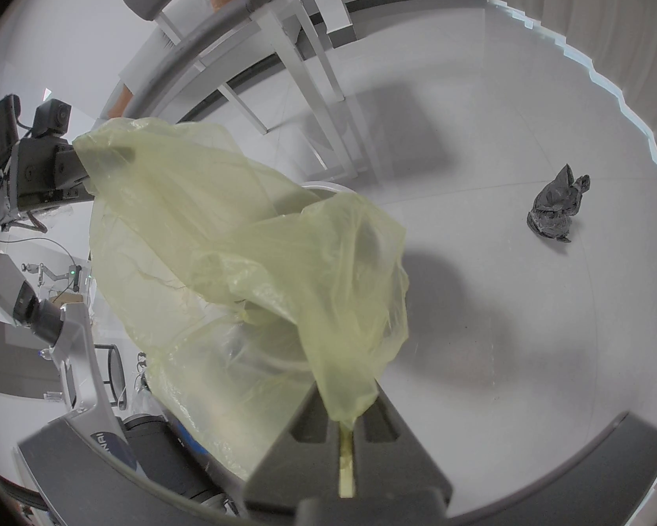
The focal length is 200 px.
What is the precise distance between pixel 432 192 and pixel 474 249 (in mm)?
159

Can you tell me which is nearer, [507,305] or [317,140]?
[507,305]

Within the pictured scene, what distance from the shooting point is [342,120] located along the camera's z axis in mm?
588

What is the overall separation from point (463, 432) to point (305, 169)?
77.7cm

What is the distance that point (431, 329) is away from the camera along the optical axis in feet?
1.20

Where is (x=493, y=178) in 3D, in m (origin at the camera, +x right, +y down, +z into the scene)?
(0.382, -0.197, 0.366)

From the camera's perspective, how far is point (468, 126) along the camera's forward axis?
41.4 centimetres

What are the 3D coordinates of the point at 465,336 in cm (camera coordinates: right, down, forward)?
(26.5, 14.5, 33.4)

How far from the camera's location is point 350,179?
0.52 meters

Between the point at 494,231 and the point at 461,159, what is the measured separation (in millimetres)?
199

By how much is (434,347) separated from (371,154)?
1.636 feet

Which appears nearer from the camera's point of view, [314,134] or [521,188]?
[521,188]

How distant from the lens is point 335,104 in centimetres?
62.2

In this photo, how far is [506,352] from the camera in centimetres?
29.1

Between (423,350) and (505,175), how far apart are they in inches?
17.52

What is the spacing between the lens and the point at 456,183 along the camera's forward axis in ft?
1.32

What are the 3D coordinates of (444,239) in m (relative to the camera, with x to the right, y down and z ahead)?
(0.245, -0.049, 0.390)

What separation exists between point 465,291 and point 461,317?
0.05 meters

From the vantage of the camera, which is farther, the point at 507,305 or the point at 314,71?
the point at 314,71

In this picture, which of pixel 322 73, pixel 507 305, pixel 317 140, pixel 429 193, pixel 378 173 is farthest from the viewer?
pixel 322 73

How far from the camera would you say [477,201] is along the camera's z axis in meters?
0.37

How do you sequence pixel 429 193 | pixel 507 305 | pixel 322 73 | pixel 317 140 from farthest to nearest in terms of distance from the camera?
pixel 322 73, pixel 317 140, pixel 429 193, pixel 507 305

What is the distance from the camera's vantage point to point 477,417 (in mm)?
282
